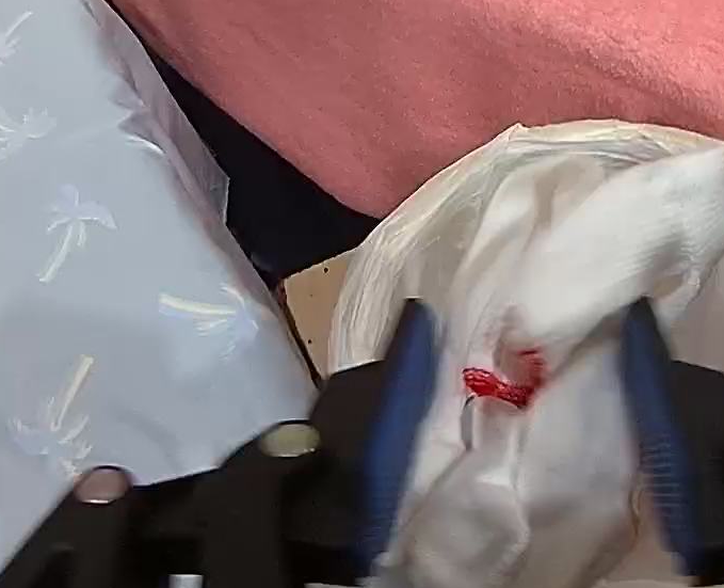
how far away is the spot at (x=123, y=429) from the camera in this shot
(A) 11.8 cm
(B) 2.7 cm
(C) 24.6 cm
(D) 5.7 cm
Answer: C
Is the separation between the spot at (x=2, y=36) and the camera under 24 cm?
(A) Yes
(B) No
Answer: B
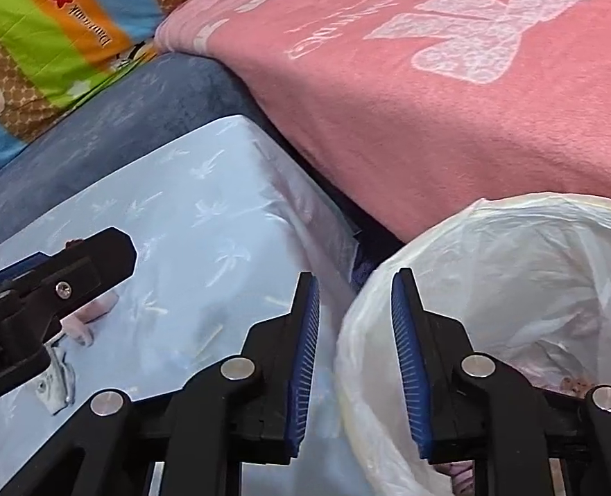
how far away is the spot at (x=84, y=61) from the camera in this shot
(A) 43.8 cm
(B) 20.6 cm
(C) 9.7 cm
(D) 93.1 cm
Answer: D
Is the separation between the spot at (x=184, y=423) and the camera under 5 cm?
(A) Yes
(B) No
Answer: B
